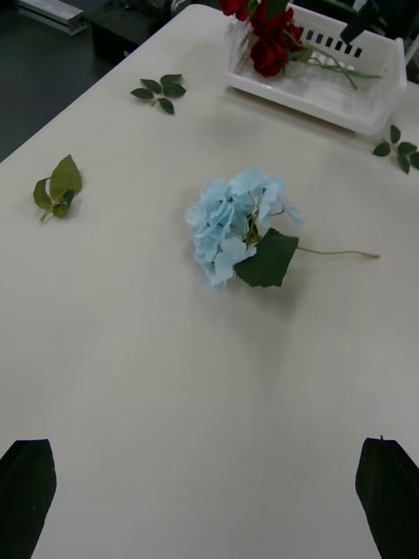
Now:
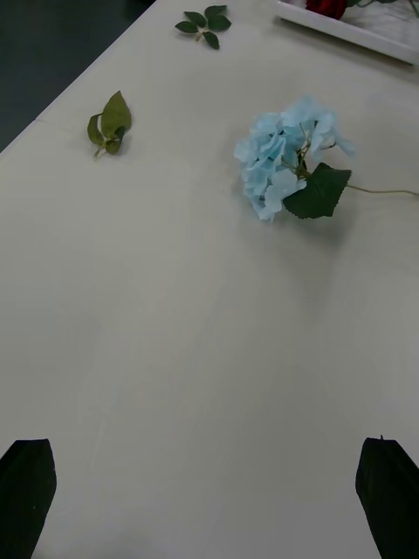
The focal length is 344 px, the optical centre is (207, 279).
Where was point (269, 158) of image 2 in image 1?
[219, 224]
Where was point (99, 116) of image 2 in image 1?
[47, 180]
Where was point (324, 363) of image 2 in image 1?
[280, 440]
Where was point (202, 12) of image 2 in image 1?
[157, 80]
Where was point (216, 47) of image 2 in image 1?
[171, 112]
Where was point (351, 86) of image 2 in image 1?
[300, 151]
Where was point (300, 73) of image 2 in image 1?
[252, 138]
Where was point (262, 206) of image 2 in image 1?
[213, 272]
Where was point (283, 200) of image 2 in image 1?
[234, 266]
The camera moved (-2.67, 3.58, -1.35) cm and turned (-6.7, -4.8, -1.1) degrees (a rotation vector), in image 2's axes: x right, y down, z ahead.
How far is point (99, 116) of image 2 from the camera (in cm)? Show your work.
Same point in image 1: (47, 180)
Lens distortion: small
Corrected for the turn = (47, 180) rotated by (6.7, 4.8, 1.1) degrees = (77, 136)
Shift in x = 77 − 99 = -22 px
Pixels from centre = 77 − 207 = -130 px
Depth = (focal length × move right − pixels from centre × move ahead) ÷ shift = (344 × (-2.67) − (-130) × (-1.35)) ÷ (-22) = (-918.48 − 175.5) ÷ (-22) = -1093.98 ÷ (-22) = 49.7 cm
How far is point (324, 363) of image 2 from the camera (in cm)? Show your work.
Same point in image 1: (280, 440)
Lens distortion: small
Corrected for the turn = (280, 440) rotated by (6.7, 4.8, 1.1) degrees = (304, 398)
Shift in y = 398 − 363 = 35 px
Pixels from centre = 398 − 279 = 119 px
Depth = (focal length × move down − pixels from centre × move ahead) ÷ shift = (344 × 3.58 − 119 × (-1.35)) ÷ 35 = (1231.52 − (-160.65)) ÷ 35 = 1392.17 ÷ 35 = 39.8 cm
